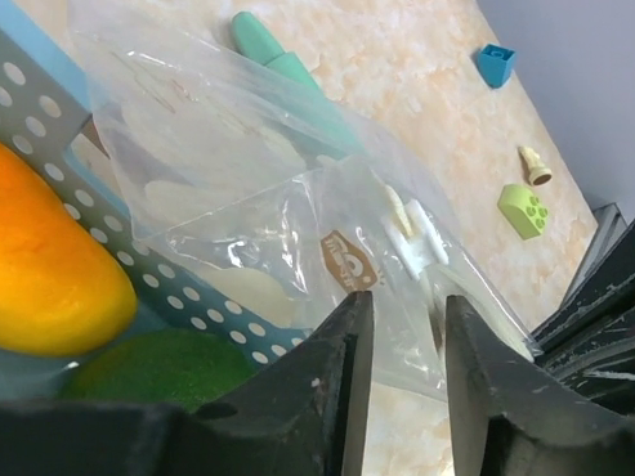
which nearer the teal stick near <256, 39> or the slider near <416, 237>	the slider
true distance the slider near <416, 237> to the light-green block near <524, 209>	39cm
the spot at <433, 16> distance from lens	53cm
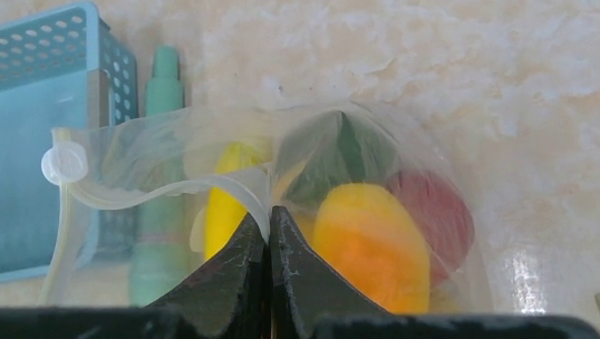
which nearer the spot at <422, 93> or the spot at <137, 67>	the spot at <422, 93>
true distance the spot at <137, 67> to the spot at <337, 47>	19cm
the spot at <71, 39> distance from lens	41cm
